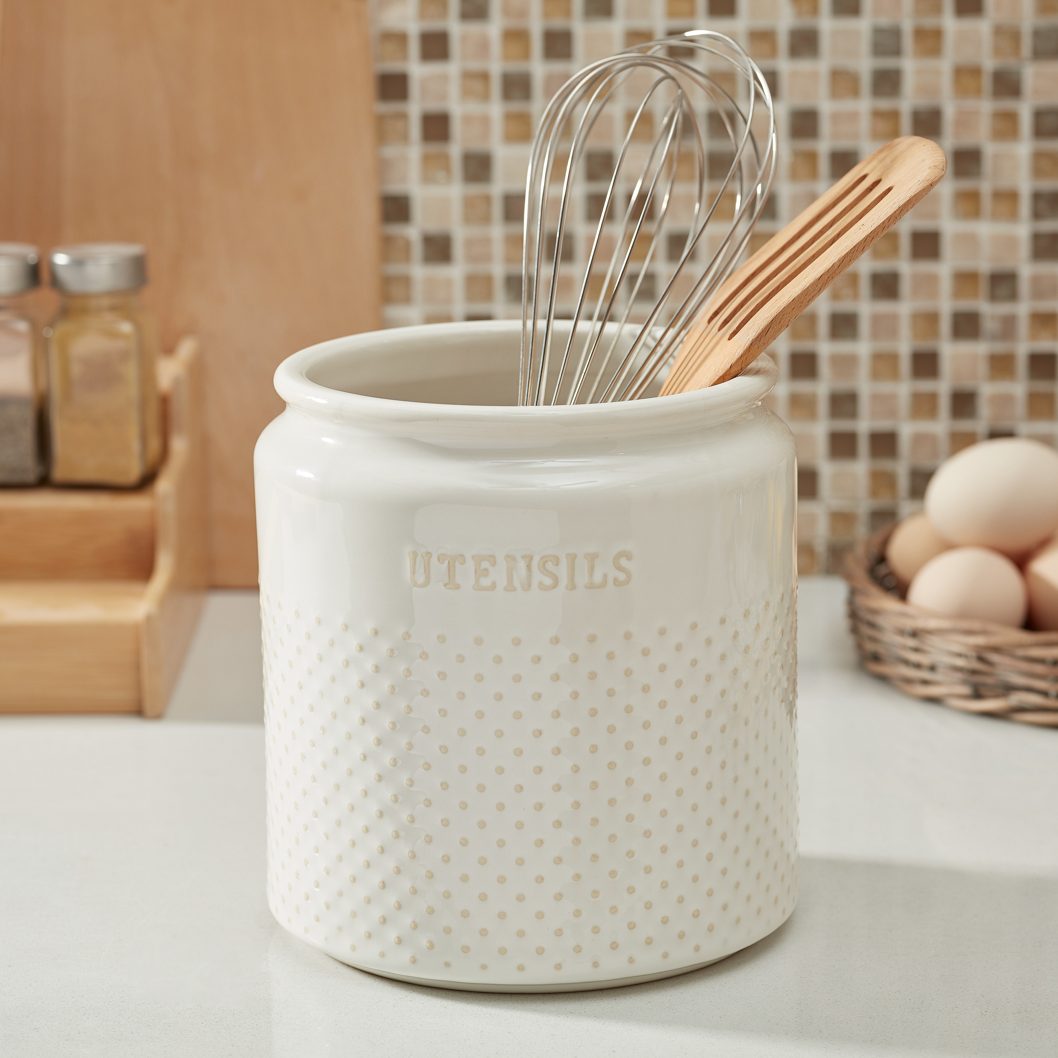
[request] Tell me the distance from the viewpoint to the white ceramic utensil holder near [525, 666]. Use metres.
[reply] 0.622m
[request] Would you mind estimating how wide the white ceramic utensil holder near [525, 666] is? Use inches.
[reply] 6.1in
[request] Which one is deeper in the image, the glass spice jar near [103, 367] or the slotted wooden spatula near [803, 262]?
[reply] The glass spice jar
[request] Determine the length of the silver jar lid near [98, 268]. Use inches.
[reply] 1.5in
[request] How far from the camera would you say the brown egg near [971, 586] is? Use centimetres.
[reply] 83.8cm
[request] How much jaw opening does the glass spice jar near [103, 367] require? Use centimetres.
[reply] 4.3cm
